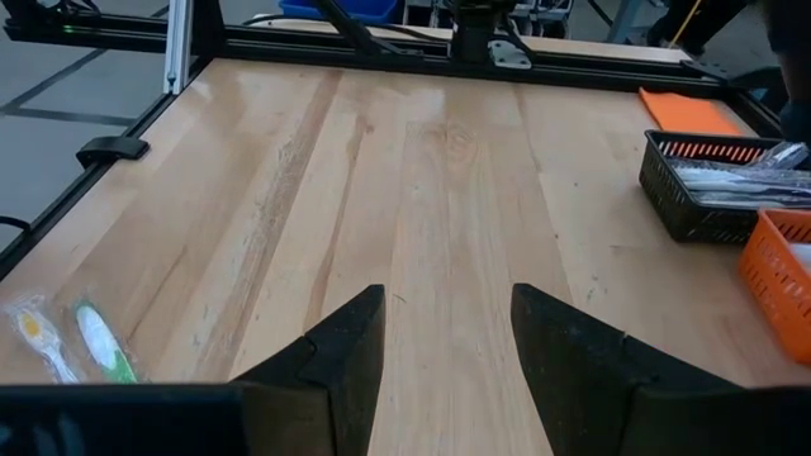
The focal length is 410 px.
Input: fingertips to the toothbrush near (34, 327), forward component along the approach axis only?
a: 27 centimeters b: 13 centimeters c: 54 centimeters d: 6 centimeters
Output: b: 13 centimeters
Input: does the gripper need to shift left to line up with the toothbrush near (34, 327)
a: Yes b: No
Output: a: Yes
